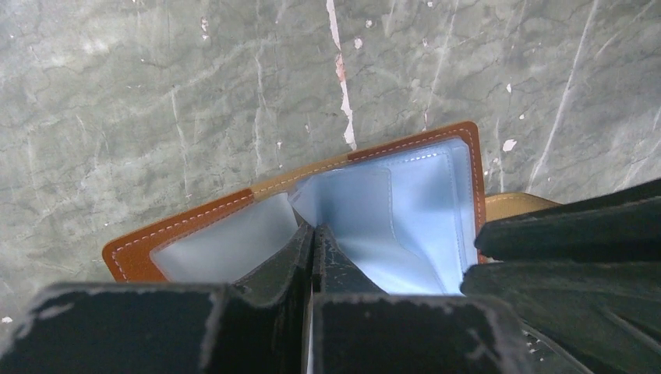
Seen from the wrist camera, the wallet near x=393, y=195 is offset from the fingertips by 3.5 centimeters to the right.
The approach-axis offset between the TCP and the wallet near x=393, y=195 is 1.4 centimeters.
